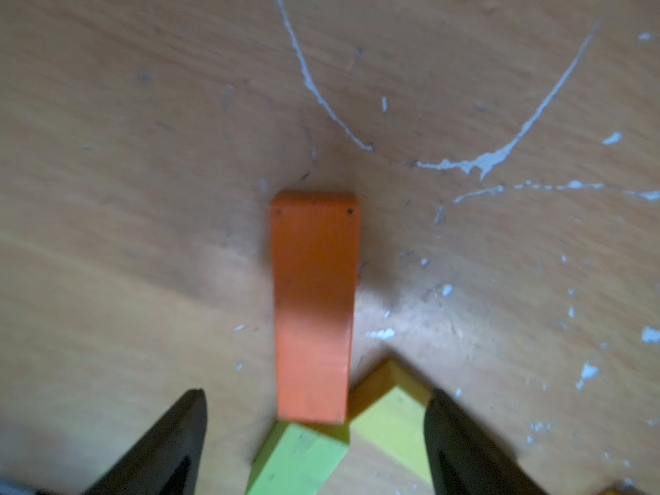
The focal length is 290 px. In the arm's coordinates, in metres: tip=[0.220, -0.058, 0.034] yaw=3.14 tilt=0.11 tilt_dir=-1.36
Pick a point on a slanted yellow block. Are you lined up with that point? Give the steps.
Slanted yellow block: at (390, 413)
Where the gripper would land: (309, 368)
Gap right in the image ≈ 0.033 m
Gap up in the image ≈ -0.025 m
Image right, in the arm's axes = (cos(yaw), sin(yaw)) = (cos(3.14), sin(3.14)) = (-1.000, 0.002)
Image up, in the arm's axes = (-sin(yaw), cos(yaw)) = (-0.002, -1.000)
Move = gap right * image right + gap up * image up = 0.033 * (-1.000, 0.002) + (-0.025) * (-0.002, -1.000) = (-0.033, 0.025) m
Goal = tip + move = (0.220, -0.058) + (-0.033, 0.025) = (0.187, -0.033) m
Length of the move = sqrt((-0.033)^2 + 0.025^2) = 0.041 m
Lined up (within 0.02 m)? 0.041 >= 0.02, so no
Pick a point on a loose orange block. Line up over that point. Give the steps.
Loose orange block: at (312, 302)
Where the gripper would land: (309, 368)
Gap right in the image ≈ 0.001 m
Gap up in the image ≈ 0.027 m
Image right, in the arm's axes = (cos(yaw), sin(yaw)) = (cos(3.14), sin(3.14)) = (-1.000, 0.002)
Image up, in the arm's axes = (-sin(yaw), cos(yaw)) = (-0.002, -1.000)
Move = gap right * image right + gap up * image up = 0.001 * (-1.000, 0.002) + 0.027 * (-0.002, -1.000) = (-0.001, -0.027) m
Goal = tip + move = (0.220, -0.058) + (-0.001, -0.027) = (0.219, -0.085) m
Length of the move = sqrt((-0.001)^2 + (-0.027)^2) = 0.027 m
Lined up before the move (within 0.02 m)? 0.027 >= 0.02, so no
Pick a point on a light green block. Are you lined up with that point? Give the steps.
Light green block: at (296, 460)
Where the gripper would land: (309, 368)
Gap right in the image ≈ -0.007 m
Gap up in the image ≈ -0.052 m
Image right, in the arm's axes = (cos(yaw), sin(yaw)) = (cos(3.14), sin(3.14)) = (-1.000, 0.002)
Image up, in the arm's axes = (-sin(yaw), cos(yaw)) = (-0.002, -1.000)
Move = gap right * image right + gap up * image up = -0.007 * (-1.000, 0.002) + (-0.052) * (-0.002, -1.000) = (0.007, 0.052) m
Goal = tip + move = (0.220, -0.058) + (0.007, 0.052) = (0.227, -0.006) m
Length of the move = sqrt(0.007^2 + 0.052^2) = 0.052 m
Lined up (within 0.02 m)? 0.052 >= 0.02, so no
